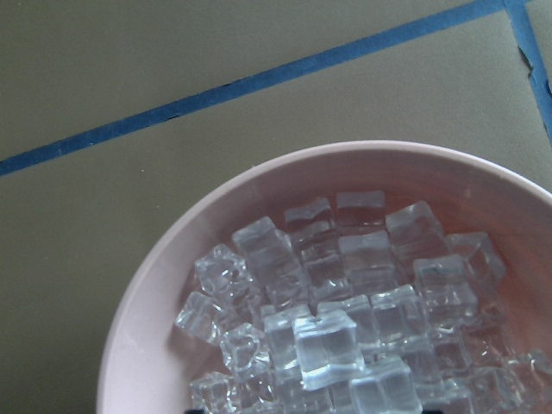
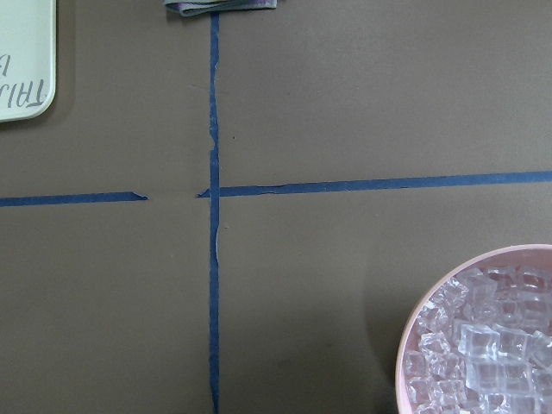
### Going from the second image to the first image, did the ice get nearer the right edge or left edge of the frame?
left edge

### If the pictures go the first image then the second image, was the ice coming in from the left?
yes

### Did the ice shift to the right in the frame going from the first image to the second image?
yes

